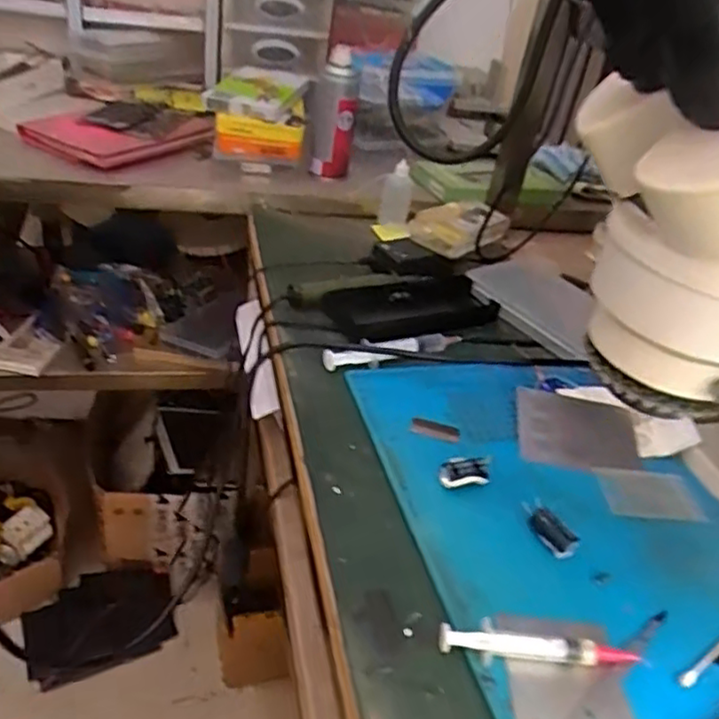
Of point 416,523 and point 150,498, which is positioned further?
point 150,498

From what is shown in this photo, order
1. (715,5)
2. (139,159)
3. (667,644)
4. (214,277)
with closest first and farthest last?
(715,5) → (667,644) → (139,159) → (214,277)

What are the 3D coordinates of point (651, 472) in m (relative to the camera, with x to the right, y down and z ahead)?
(0.227, 0.088, 0.528)

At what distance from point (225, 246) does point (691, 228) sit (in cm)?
87.8

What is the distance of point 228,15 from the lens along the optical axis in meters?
0.84

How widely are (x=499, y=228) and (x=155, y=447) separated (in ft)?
2.40

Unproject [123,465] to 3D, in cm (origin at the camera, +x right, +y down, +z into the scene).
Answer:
(-40.3, 18.1, 116.2)

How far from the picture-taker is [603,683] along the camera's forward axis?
0.38 m

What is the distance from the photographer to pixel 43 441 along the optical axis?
144.3 cm

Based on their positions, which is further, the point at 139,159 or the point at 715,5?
the point at 139,159

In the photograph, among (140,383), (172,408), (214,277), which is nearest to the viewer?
(140,383)

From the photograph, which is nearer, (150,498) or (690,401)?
(690,401)

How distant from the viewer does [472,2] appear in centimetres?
101.8

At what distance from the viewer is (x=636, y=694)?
1.242 ft

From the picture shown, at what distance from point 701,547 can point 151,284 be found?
802 mm

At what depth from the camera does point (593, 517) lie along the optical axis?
0.49 meters

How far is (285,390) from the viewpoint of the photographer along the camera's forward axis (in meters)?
0.57

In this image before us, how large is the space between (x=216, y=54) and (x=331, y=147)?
244mm

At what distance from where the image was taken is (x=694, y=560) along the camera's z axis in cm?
46.1

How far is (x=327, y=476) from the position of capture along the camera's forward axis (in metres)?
0.49

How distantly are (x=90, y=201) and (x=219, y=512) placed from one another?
59.5 cm

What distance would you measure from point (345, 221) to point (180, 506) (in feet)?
2.01

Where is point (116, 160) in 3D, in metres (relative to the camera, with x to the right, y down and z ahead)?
(-0.280, -0.230, 0.783)
